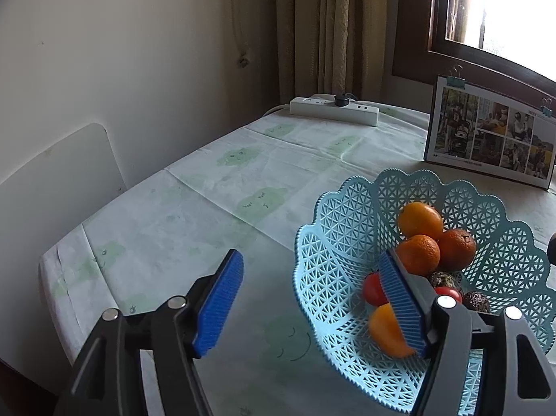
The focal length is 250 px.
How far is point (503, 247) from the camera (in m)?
0.18
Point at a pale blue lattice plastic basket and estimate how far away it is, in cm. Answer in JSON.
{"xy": [353, 225], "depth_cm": 21.3}
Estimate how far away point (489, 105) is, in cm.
30.9
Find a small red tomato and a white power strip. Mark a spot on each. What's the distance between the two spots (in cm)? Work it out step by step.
Small red tomato: at (373, 292), depth ≈ 16.4 cm
White power strip: at (319, 108), depth ≈ 48.9 cm
Offset across the image ≈ 24.6 cm
Depth offset = 48.9 - 16.4 = 32.5 cm
Straight-line distance = √(offset across the image² + depth offset²) = √(24.6² + 32.5²) = 40.8 cm
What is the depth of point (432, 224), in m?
0.20
